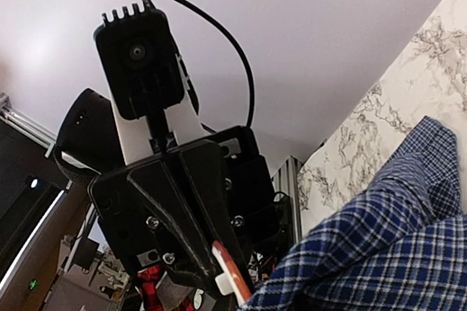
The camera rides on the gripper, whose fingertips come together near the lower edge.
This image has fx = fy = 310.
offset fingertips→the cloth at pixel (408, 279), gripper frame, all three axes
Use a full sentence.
To bring the fingertips to the cloth at pixel (408, 279), the gripper must move 0.051 m to the right, 0.010 m up and 0.002 m back.
